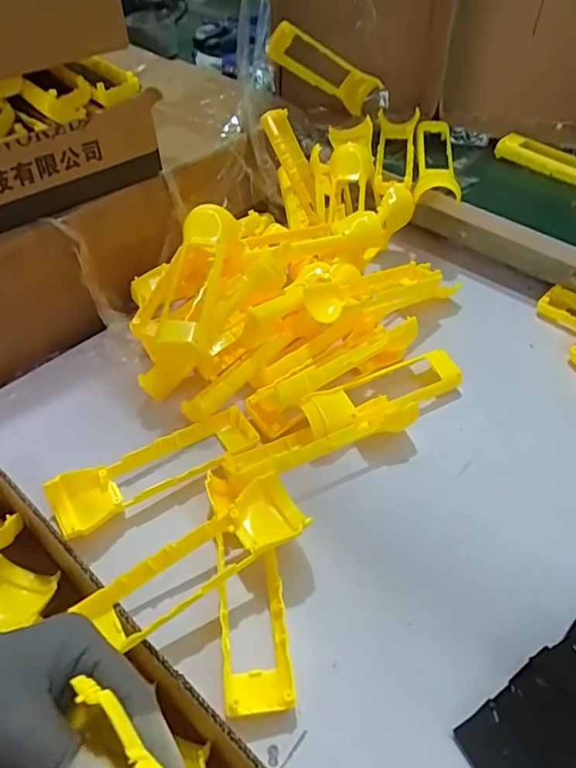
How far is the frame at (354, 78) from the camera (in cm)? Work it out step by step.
Edges: (271, 33), (368, 98)
Actual span ≈ 15.0 cm
Span in pixels = sqrt((368 - 271)^2 + (98 - 33)^2) = 117 px
Focal length ≈ 530 px
Distance from the camera = focal length * actual span / span in pixels = 530 * 15.0 / 117 = 67.9 cm
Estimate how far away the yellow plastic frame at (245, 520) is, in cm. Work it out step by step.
Edges: (97, 630), (289, 495)
Actual span ≈ 15.7 cm
Span in pixels = sqrt((289 - 97)^2 + (630 - 495)^2) = 235 px
Distance from the camera = focal length * actual span / span in pixels = 530 * 15.7 / 235 = 35.4 cm
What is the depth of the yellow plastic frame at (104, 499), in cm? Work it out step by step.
Edges: (53, 518), (248, 420)
Actual span ≈ 17.4 cm
Span in pixels = sqrt((248 - 53)^2 + (518 - 420)^2) = 218 px
Distance from the camera = focal length * actual span / span in pixels = 530 * 17.4 / 218 = 42.3 cm
